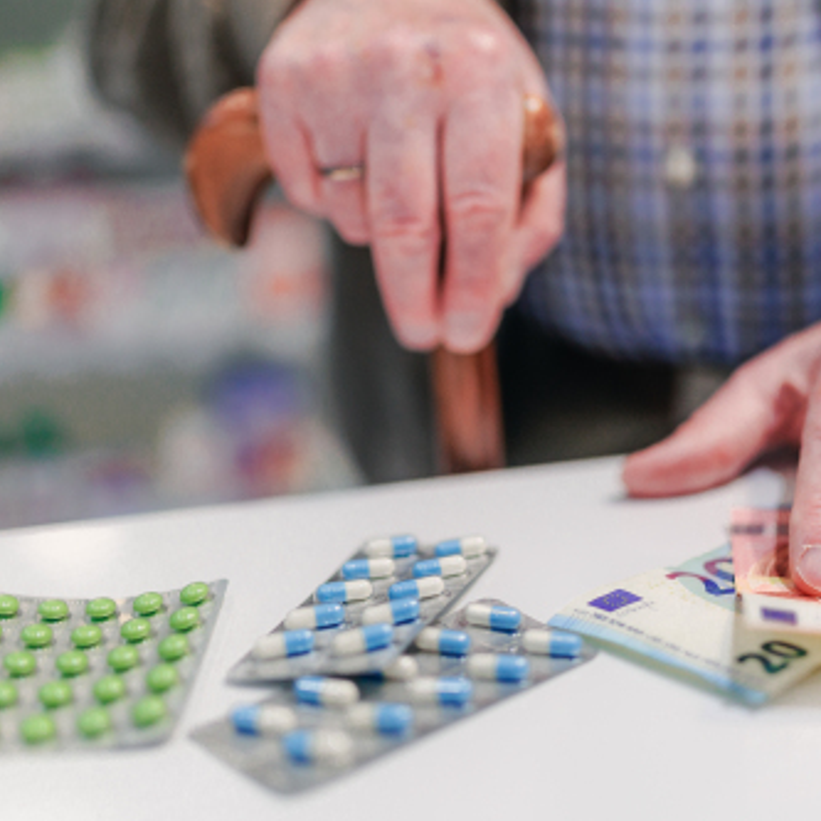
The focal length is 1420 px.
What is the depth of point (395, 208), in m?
0.49
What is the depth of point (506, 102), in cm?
48.9
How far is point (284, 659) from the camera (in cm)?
36.8
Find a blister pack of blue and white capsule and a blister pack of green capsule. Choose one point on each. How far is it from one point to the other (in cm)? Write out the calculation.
Blister pack of blue and white capsule: pixel (390, 698), depth ≈ 35.4 cm
Blister pack of green capsule: pixel (57, 676), depth ≈ 36.0 cm
Offset across the image ≈ 8.5 cm
Depth offset = 36.0 - 35.4 = 0.6 cm
Total distance = √(offset across the image² + depth offset²) = √(8.5² + 0.6²) = 8.5 cm
